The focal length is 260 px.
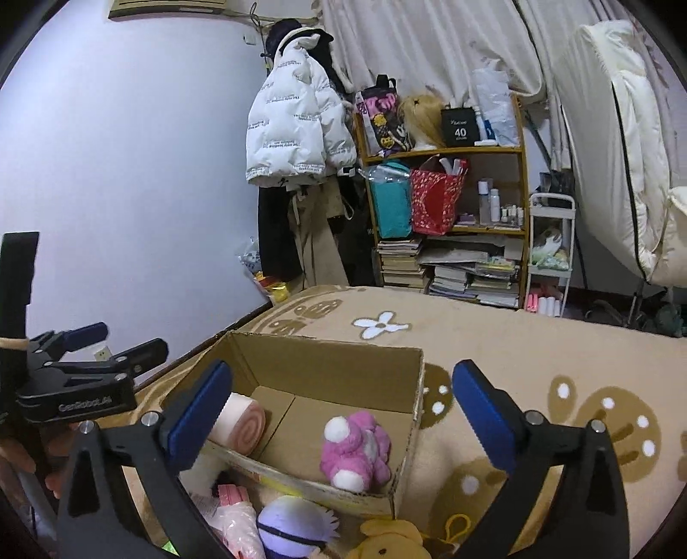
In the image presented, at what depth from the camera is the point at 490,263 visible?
99.6cm

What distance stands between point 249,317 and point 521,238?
4.544 ft

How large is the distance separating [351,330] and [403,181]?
73.1 cm

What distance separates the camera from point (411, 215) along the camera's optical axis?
40.59 inches

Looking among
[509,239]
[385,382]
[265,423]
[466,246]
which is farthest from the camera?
[466,246]

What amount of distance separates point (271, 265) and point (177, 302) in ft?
1.610

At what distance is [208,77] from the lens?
93.3 cm

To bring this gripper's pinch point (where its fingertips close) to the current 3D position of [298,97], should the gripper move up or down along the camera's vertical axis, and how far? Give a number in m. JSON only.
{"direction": "up", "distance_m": 0.750}

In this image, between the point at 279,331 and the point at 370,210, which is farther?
the point at 370,210

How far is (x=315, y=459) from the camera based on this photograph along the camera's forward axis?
0.250 meters

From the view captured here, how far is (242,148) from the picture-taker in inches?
46.85

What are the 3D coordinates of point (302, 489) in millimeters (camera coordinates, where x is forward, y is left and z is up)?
(159, 31, -158)

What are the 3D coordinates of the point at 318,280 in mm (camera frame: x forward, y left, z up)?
(1298, 117, 25)

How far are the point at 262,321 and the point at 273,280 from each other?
2.241ft

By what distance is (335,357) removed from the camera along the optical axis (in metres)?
0.274

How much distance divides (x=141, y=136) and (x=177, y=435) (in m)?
1.310

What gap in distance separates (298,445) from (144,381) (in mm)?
1140

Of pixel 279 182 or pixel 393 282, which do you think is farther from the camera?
pixel 393 282

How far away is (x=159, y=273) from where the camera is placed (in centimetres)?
97.9

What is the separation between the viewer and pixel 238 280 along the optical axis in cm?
130.6

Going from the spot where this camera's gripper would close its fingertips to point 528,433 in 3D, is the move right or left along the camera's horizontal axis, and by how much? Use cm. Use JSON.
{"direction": "right", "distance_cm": 5.5}

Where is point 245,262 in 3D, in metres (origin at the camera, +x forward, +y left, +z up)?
(1.229, 0.473, 0.108)

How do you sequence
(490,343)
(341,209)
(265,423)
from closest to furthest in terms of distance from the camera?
1. (265,423)
2. (490,343)
3. (341,209)

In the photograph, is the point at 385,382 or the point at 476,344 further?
the point at 476,344

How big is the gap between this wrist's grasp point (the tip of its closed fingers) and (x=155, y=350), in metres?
0.133

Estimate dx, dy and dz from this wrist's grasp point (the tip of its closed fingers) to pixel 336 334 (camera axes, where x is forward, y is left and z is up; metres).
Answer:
(0.353, 0.012, -0.053)

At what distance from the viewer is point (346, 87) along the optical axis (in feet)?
3.422
